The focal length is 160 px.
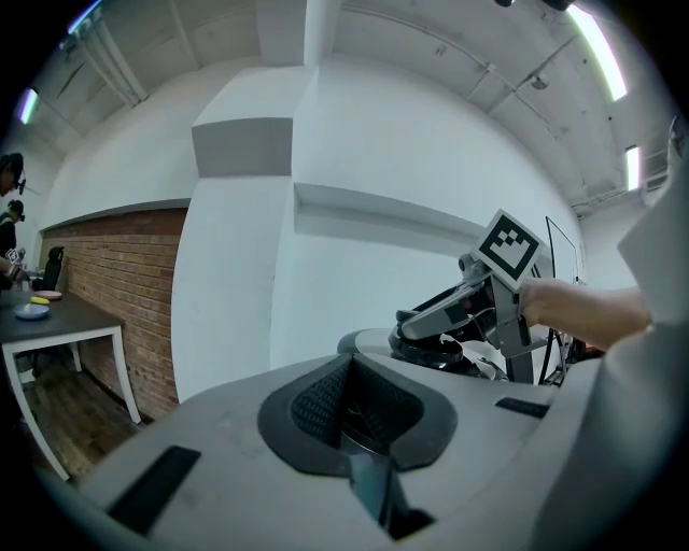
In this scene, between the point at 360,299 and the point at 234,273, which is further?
the point at 360,299

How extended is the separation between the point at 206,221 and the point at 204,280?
0.208m

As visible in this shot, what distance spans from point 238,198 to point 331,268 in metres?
0.450

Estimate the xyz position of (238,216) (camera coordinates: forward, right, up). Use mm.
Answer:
(467, -365, 195)

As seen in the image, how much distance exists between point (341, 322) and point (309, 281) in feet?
0.740

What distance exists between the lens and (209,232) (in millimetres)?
445

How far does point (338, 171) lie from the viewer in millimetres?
569

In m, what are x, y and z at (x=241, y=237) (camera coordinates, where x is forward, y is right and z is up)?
(0.463, -0.342, 0.122)

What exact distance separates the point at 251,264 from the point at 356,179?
0.492 meters

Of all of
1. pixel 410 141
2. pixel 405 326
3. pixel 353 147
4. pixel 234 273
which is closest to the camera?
pixel 405 326

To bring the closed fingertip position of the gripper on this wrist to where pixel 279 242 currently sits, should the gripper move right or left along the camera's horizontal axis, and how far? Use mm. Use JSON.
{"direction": "left", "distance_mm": 223}

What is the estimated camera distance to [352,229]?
2.391ft

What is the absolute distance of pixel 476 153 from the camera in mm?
771

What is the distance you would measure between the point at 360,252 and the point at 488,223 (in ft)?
2.415

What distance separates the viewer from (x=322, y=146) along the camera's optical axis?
0.565 m

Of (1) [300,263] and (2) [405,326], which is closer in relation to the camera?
(2) [405,326]

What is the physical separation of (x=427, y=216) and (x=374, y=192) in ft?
1.017

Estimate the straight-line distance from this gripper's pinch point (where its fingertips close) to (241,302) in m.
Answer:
0.475

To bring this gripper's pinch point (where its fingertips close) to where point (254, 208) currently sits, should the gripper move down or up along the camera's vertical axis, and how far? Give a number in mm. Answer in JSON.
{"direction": "up", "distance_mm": 278}

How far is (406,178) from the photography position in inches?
24.56

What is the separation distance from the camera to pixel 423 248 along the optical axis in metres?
0.788

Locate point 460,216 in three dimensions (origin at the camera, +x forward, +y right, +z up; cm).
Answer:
(66.5, 53.8, 28.0)

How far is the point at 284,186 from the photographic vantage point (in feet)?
1.643

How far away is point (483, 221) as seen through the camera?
0.700 m

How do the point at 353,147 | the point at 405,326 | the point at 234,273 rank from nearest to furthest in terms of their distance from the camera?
the point at 405,326 < the point at 234,273 < the point at 353,147

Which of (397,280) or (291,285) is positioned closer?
(291,285)

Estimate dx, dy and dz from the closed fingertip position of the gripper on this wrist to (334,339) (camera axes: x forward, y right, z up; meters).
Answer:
(0.569, -0.067, -0.228)
